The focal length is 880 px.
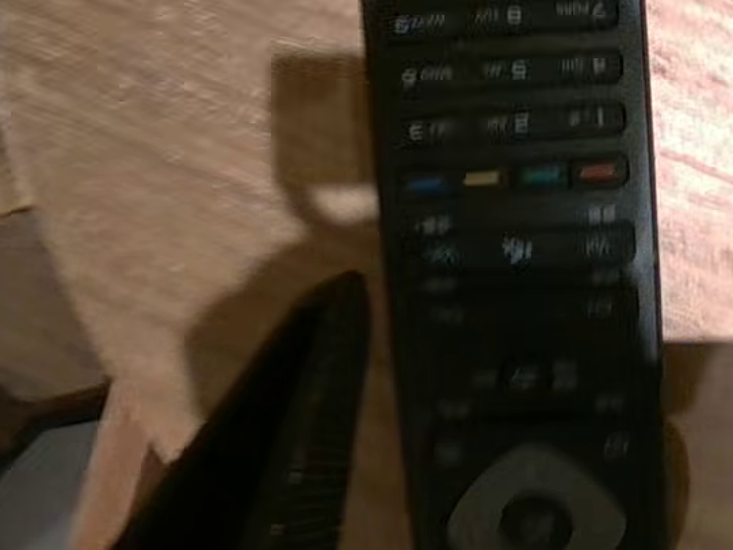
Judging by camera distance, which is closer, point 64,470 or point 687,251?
point 687,251

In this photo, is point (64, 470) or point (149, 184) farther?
point (64, 470)

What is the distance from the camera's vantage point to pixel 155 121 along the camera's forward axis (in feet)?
0.58

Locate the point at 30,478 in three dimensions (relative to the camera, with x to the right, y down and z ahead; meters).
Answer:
(-0.214, 0.134, 0.615)

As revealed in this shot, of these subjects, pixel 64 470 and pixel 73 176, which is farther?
pixel 64 470

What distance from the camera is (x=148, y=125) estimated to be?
17.7 cm

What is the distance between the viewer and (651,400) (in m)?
0.14

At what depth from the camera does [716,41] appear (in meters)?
0.15

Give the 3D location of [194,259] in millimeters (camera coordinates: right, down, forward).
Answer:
(-32, -3, 179)

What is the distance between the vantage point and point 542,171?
14.4cm

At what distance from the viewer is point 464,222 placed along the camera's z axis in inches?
5.84

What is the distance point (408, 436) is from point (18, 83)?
0.328 ft

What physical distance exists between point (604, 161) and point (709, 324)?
40mm

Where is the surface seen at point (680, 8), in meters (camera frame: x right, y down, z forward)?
(0.056, -0.048, 0.150)

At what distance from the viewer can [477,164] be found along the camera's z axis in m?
0.15

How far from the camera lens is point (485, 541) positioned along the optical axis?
154mm

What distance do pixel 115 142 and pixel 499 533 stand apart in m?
0.10

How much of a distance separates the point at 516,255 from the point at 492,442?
0.03 metres

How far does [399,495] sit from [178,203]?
7.1cm

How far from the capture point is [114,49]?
6.95 inches

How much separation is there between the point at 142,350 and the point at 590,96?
3.98 inches
